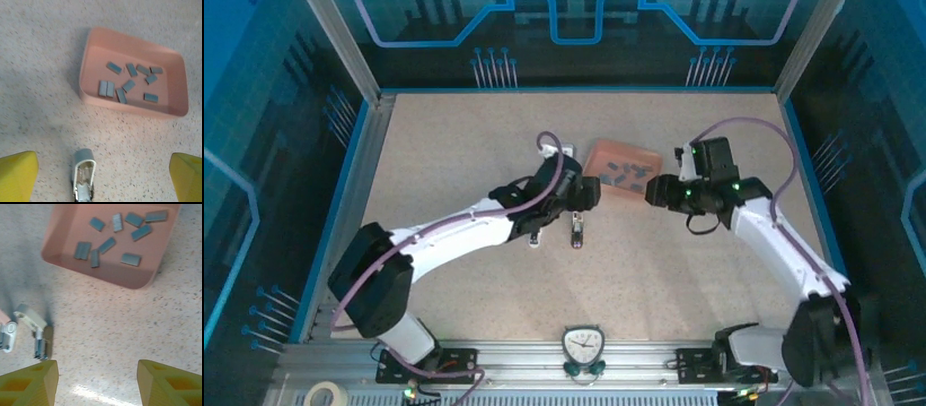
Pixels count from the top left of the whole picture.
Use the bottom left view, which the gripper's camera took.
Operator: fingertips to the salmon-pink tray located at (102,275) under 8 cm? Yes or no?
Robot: no
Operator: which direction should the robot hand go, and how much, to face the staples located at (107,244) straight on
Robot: right by 1.6 cm / up by 4.6 cm
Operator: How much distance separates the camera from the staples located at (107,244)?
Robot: 25.0 cm
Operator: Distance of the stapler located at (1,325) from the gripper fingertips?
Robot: 29.5 cm
